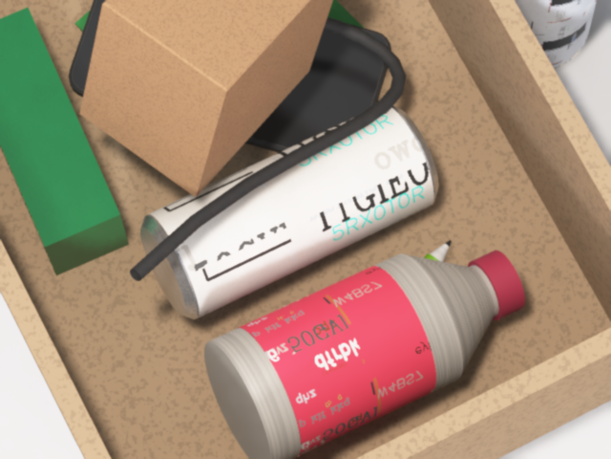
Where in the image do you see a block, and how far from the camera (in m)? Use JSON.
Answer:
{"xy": [52, 153], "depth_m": 1.247}

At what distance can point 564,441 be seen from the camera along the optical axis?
126.1cm

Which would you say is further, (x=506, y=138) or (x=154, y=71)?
(x=506, y=138)

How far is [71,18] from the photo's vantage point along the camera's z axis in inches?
51.96

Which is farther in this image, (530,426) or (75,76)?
(75,76)

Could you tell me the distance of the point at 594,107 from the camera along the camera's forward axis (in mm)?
1306

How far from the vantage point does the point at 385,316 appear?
3.940 ft

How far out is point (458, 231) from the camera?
4.221 feet

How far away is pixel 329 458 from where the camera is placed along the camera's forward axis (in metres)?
1.257

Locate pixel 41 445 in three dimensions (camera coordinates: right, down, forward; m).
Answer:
(-0.124, 0.101, 1.264)

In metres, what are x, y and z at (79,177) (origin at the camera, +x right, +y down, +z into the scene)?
(-0.104, -0.024, 1.244)

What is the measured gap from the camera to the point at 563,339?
1271mm

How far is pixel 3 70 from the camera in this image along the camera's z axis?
4.131 ft

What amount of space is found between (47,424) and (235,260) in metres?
0.127

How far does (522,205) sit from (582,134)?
11.9 centimetres

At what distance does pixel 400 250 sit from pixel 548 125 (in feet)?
0.388

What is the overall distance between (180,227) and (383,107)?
12.5cm

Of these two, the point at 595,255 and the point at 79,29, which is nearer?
the point at 595,255

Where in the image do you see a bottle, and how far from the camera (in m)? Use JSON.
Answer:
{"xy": [355, 350], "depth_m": 1.194}
